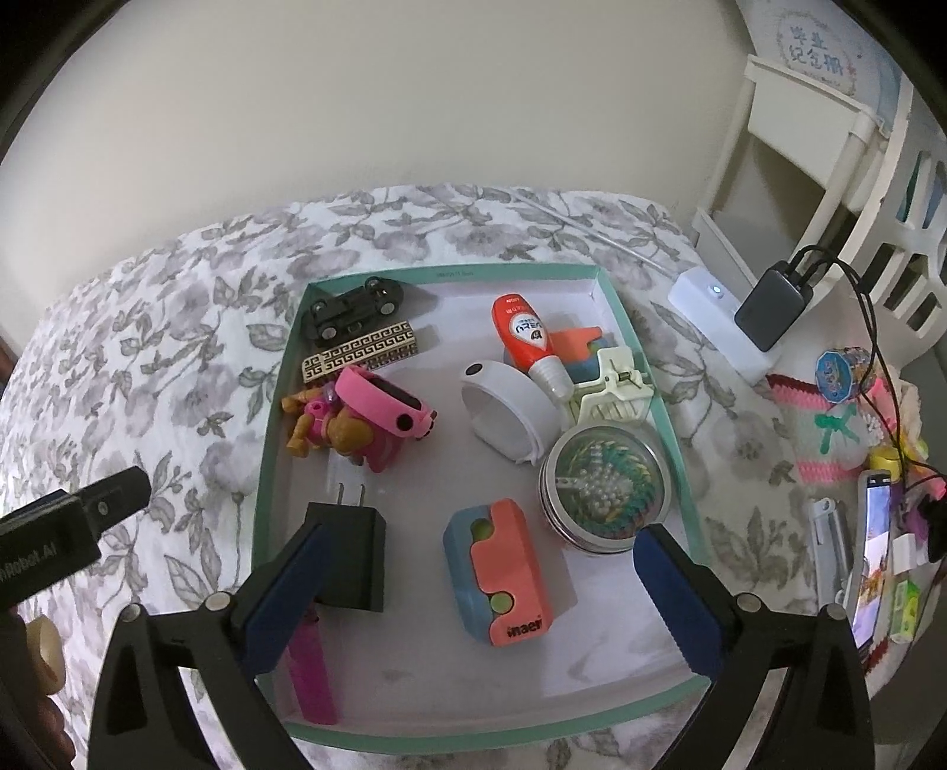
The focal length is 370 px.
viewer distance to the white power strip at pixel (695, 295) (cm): 25.9
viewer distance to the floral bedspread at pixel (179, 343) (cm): 24.9
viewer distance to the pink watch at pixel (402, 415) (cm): 17.3
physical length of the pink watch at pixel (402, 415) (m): 0.056
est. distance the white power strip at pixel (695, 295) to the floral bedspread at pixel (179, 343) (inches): 18.4
